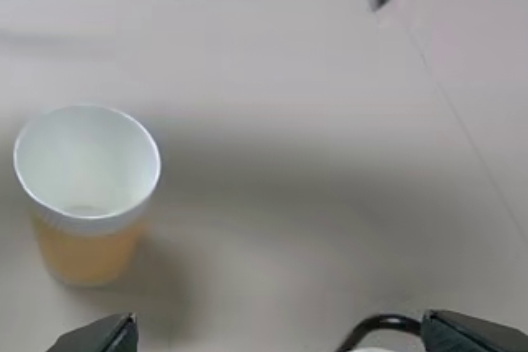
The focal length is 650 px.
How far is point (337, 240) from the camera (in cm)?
43.6
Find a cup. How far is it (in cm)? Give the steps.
Location: (86, 162)
Edges: (70, 107), (122, 272)
Size in pixels = √((122 - 70)² + (272 - 107)²) = 173 px
True size ≈ 10.0 cm
Depth = focal length × true size / size in pixels = 650 × 10.0 / 173 = 37.6 cm
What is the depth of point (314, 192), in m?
0.453
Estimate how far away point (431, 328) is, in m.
0.105
